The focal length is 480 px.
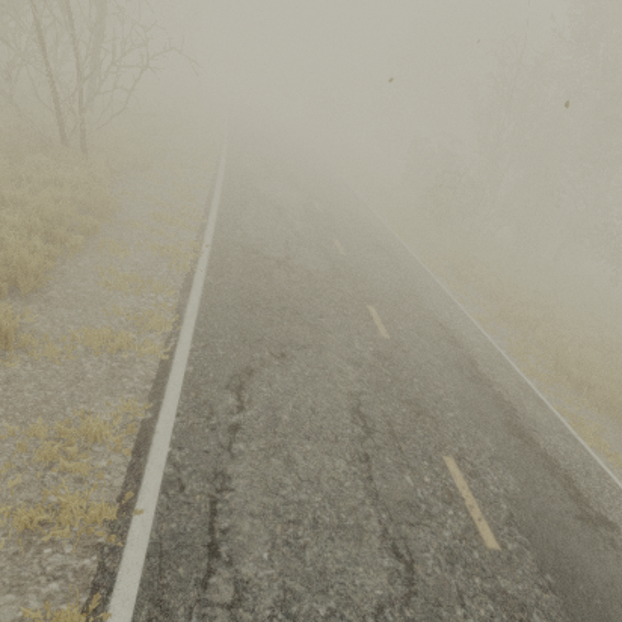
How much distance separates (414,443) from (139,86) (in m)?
34.0

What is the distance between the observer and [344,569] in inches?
169

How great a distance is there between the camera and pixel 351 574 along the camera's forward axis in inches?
167

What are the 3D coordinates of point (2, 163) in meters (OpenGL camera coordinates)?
(-6.09, 2.91, -10.82)

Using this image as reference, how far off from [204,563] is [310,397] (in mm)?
2957

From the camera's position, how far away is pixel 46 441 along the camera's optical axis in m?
4.77

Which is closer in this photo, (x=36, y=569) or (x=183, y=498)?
(x=36, y=569)

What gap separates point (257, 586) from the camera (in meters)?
3.95

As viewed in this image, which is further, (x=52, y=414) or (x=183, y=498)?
(x=52, y=414)

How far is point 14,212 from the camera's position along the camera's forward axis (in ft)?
31.0

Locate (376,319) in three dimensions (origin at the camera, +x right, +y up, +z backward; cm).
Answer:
(144, -19, -1021)

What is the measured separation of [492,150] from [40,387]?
24257 mm

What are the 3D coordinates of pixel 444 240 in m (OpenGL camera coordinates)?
(6.66, 3.43, -23.39)

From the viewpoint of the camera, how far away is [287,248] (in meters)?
12.8

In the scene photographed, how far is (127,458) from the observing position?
506 cm

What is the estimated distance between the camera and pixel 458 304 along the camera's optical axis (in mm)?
14001

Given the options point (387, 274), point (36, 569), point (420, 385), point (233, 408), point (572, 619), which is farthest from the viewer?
point (387, 274)

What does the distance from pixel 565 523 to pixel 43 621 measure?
226 inches

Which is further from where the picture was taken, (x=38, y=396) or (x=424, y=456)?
(x=424, y=456)

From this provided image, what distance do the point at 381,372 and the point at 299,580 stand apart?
437 centimetres

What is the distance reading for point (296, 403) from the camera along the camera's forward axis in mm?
6503

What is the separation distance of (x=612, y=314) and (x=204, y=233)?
751 inches

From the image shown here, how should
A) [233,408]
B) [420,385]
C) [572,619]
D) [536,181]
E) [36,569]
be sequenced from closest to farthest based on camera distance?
[36,569] → [572,619] → [233,408] → [420,385] → [536,181]
